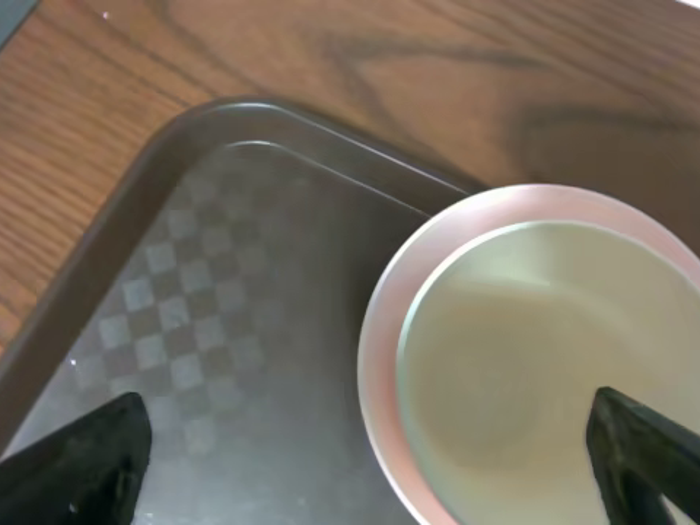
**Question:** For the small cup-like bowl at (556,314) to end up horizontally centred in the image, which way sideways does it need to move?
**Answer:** left

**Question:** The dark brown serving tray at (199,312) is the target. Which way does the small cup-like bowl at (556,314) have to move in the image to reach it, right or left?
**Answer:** left

